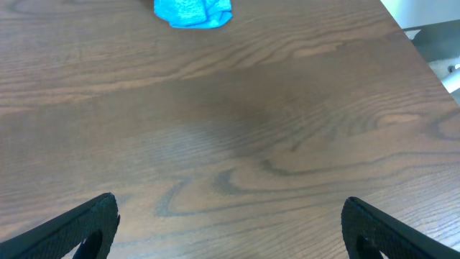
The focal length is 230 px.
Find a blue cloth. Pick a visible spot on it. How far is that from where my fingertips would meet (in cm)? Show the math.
Where the fingertips would meet: at (227, 214), depth: about 9.5 cm
Blue cloth: at (189, 14), depth: about 44.5 cm
Forward = object depth - fingertip depth = 44.5 - 9.5 = 35.0 cm
Right of the fingertips: about -7.3 cm
Down from the fingertips: about -25.4 cm
Straight-line distance = sqrt(forward^2 + right^2 + down^2) = sqrt(35.0^2 + (-7.3)^2 + (-25.4)^2) = 43.9 cm
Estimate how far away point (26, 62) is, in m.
0.414
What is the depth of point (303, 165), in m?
0.375
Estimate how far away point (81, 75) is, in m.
0.411
